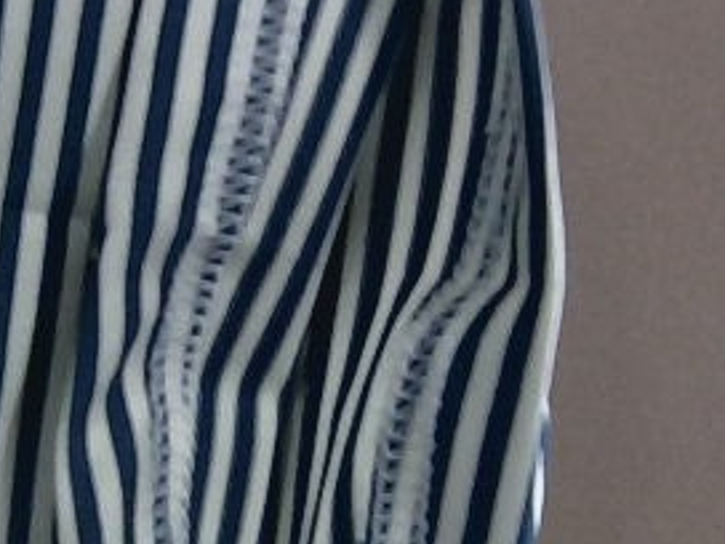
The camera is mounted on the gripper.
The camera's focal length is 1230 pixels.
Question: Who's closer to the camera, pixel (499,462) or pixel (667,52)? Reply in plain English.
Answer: Of pixel (499,462) and pixel (667,52), nearest the camera position is pixel (499,462).

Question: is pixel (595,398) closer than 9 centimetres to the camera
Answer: no

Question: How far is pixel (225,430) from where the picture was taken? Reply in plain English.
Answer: The estimated depth of pixel (225,430) from the camera is 16.5 centimetres.

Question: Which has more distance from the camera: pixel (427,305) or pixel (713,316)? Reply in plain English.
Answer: Between pixel (713,316) and pixel (427,305), the object deeper in the scene is pixel (713,316).

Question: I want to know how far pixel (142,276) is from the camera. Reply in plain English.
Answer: The photo places pixel (142,276) at a depth of 15.9 centimetres.

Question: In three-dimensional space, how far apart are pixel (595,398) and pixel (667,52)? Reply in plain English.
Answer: The Euclidean distance from pixel (595,398) to pixel (667,52) measures 5.5 centimetres.

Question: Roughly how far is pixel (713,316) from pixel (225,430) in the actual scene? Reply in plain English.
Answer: The direct distance between pixel (713,316) and pixel (225,430) works out to 8.4 centimetres.

